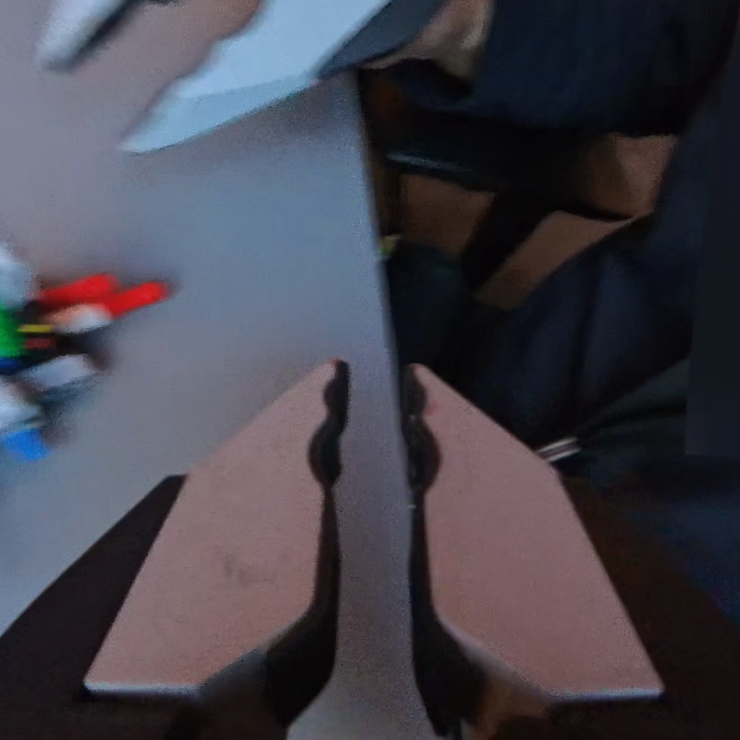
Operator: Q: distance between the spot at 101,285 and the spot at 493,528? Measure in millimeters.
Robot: Roughly 161 millimeters in a straight line.
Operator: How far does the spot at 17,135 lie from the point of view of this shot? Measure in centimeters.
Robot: 22.1 centimeters or so.
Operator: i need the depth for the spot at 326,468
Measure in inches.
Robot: The camera is 4.1 inches from the spot at 326,468.
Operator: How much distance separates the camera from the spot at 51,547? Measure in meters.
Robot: It's roughly 0.166 meters from the lens.
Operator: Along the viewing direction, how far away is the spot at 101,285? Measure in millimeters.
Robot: About 192 millimeters from the camera.
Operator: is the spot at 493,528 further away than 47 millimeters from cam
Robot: yep
